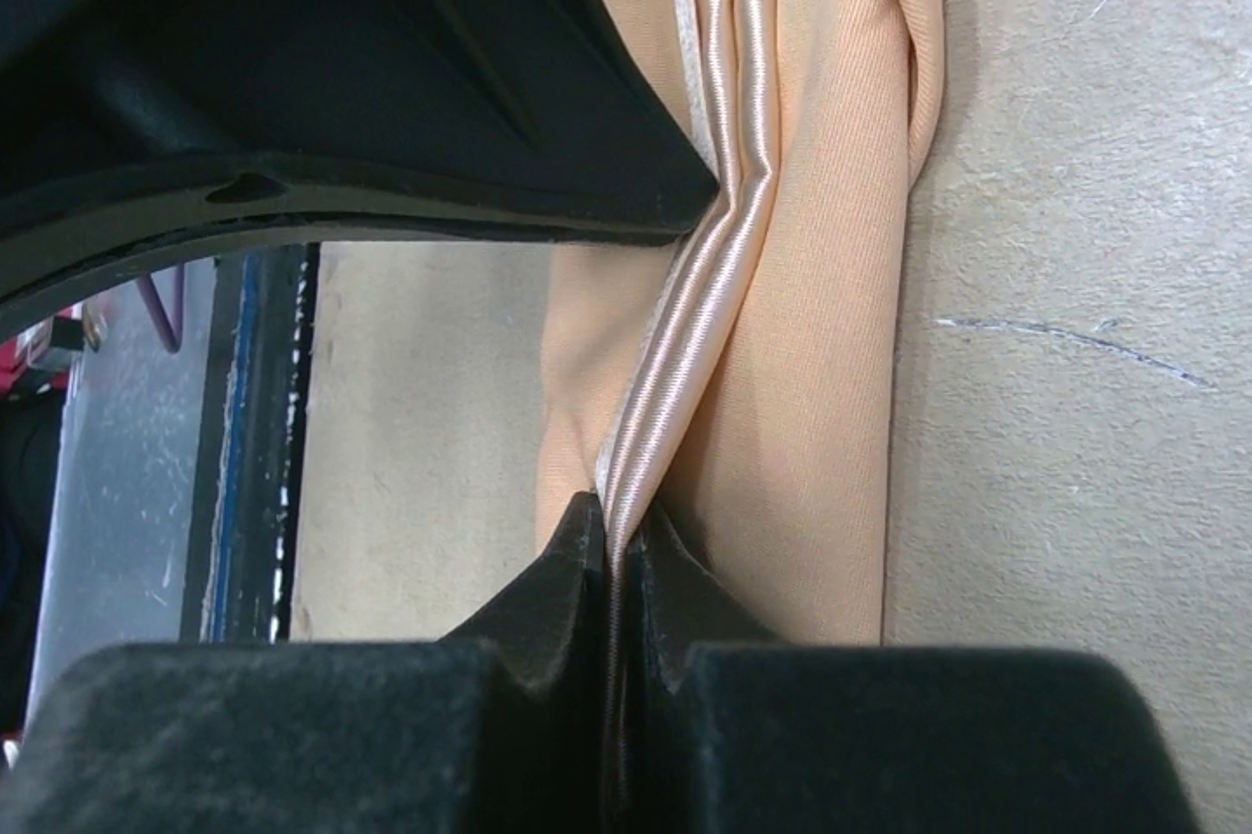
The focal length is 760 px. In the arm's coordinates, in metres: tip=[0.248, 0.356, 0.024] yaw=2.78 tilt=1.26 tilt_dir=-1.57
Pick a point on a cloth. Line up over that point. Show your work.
Cloth: pixel (776, 459)
Going straight down, the gripper lands at: (650, 509)
Error right in the picture ≈ 0.037 m
Error up in the picture ≈ 0.006 m
Picture right, in the arm's axes = (cos(yaw), sin(yaw)) = (cos(2.78), sin(2.78)) = (-0.935, 0.354)
Picture up, in the arm's axes = (-sin(yaw), cos(yaw)) = (-0.354, -0.935)
Move = error right × picture right + error up × picture up = 0.037 × (-0.935, 0.354) + 0.006 × (-0.354, -0.935) = (-0.037, 0.007) m
Goal = tip + move = (0.248, 0.356) + (-0.037, 0.007) = (0.211, 0.363) m
Distance to move = √((-0.037)² + 0.007²) = 0.038 m
Lined up before moving (within 0.02 m)? 0.038 ≥ 0.02, so no
